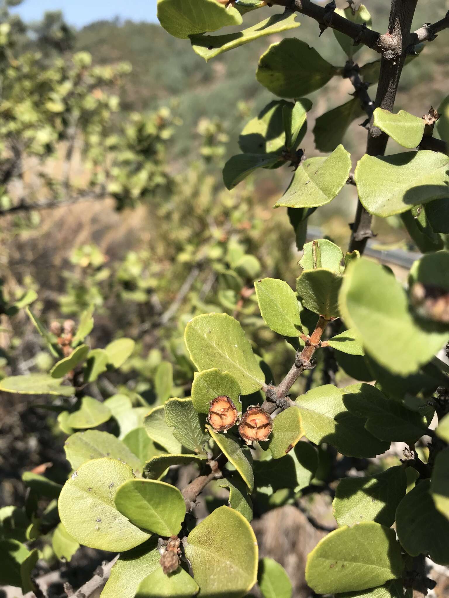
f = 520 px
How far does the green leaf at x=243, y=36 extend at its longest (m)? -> 0.017
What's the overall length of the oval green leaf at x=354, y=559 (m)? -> 0.016
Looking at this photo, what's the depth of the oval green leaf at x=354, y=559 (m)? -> 0.083
